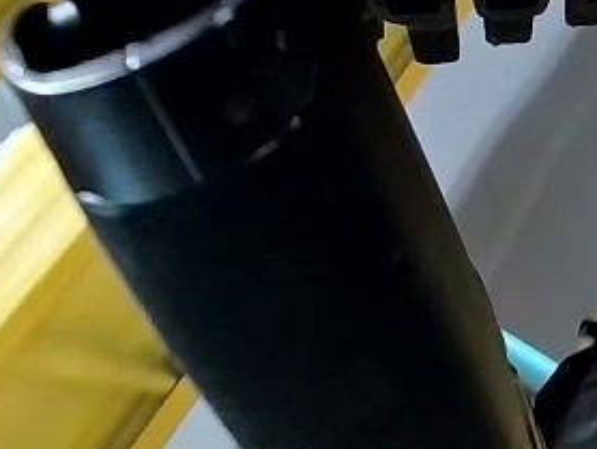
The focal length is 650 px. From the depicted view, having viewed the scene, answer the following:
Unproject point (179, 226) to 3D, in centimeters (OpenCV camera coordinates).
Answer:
(-1.0, 0.0, 5.9)

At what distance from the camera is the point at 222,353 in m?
0.066

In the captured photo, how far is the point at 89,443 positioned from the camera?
64.2 centimetres

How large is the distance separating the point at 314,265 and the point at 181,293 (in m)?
0.013

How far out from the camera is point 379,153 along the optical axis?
6.0 centimetres

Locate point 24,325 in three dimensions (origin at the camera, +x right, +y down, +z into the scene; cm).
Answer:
(-11.9, 4.5, 32.8)

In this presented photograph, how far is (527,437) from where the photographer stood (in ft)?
0.254

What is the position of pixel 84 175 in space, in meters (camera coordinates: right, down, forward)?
(-0.017, -0.004, 0.061)

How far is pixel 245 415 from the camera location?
0.070m

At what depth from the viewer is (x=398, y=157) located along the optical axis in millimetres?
62

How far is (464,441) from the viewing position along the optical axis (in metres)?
0.069

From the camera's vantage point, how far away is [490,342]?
0.070 metres

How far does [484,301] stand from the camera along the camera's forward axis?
0.071 meters

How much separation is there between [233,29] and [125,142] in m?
0.013

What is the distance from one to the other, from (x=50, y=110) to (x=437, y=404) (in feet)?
0.147
